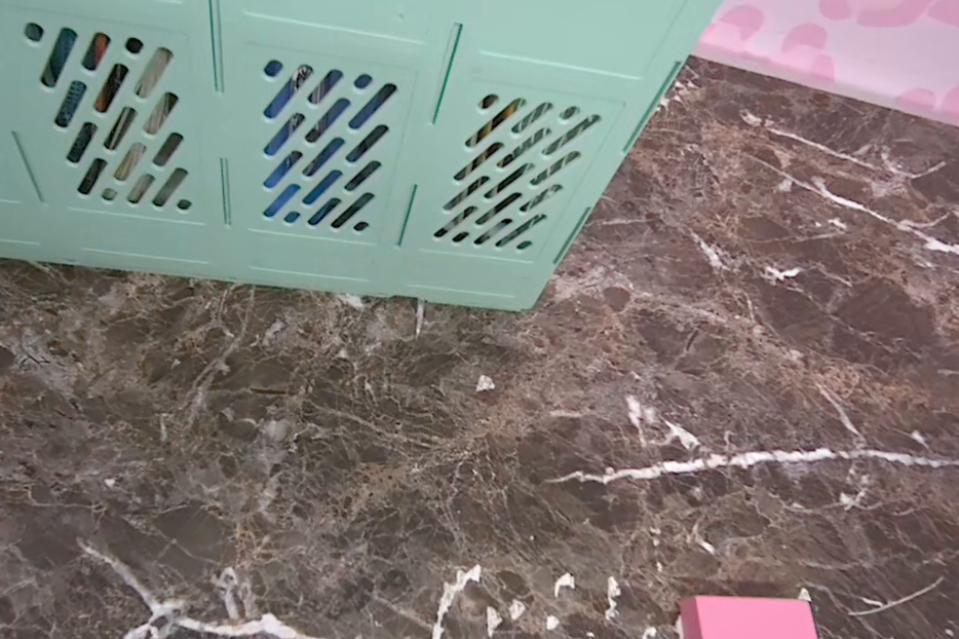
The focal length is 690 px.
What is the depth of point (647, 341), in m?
0.395
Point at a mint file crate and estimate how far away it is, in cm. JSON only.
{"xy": [284, 22], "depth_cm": 23.1}
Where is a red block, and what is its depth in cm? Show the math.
Pixel: (751, 634)
Edges: (683, 631), (817, 634)
Size in the image = √((817 − 683)² + (634 − 631)²) = 134 px
Actual size ≈ 6.4 cm
Distance from the camera = focal length × actual size / size in the image = 690 × 6.4 / 134 = 33.0 cm
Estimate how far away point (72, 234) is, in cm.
32.7
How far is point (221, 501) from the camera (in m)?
0.314
